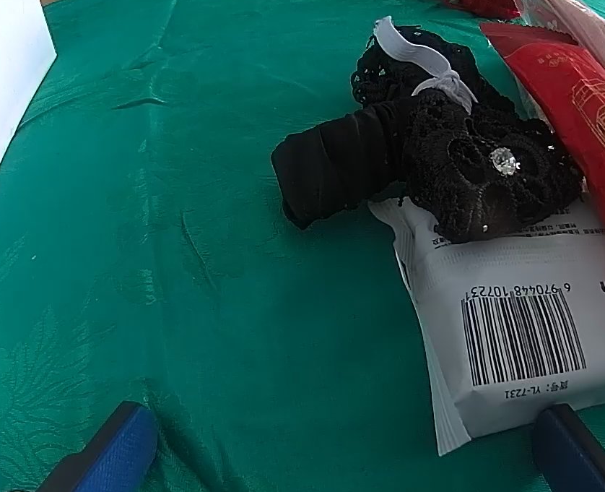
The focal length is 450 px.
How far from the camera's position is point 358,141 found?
5.08 inches

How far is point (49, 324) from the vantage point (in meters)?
0.135

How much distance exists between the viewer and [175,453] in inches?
4.16

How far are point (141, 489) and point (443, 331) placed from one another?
0.294 feet

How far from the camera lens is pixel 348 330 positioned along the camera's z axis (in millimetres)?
126

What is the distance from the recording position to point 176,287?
0.461 feet

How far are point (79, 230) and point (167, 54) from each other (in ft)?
0.495

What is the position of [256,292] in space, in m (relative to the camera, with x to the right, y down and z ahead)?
(-0.014, 0.014, 0.137)

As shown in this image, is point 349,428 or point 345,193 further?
point 345,193

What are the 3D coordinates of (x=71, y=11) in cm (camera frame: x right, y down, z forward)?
(-24.7, -24.8, 37.8)

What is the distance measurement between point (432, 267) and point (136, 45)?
0.269 m

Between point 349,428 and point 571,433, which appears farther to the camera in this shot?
point 349,428

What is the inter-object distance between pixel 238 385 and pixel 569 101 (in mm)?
129

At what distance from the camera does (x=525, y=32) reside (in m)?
0.140

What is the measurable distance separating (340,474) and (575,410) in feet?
0.216

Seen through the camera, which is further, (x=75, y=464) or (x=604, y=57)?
(x=604, y=57)

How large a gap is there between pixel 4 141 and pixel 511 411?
0.893ft

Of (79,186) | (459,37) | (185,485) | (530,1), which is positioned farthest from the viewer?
(459,37)

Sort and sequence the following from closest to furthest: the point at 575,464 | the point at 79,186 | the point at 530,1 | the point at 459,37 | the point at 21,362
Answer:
the point at 575,464 < the point at 21,362 < the point at 530,1 < the point at 79,186 < the point at 459,37

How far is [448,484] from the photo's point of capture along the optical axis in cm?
9.4

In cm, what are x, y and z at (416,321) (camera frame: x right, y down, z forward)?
(3.3, 2.2, 12.6)

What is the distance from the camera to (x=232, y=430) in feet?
0.358

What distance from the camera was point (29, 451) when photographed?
10.7cm
